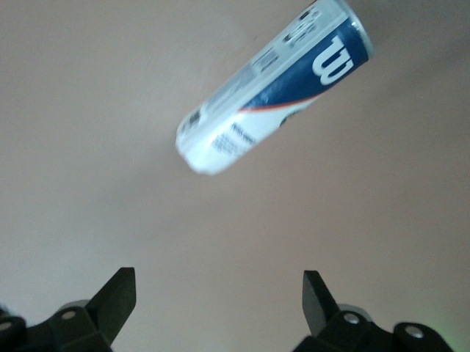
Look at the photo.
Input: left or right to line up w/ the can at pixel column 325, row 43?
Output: right
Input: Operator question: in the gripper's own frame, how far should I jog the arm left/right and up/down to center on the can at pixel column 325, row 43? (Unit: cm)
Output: 8.4 cm right; 16.9 cm up
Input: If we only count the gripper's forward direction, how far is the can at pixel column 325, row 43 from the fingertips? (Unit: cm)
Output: 8.7 cm
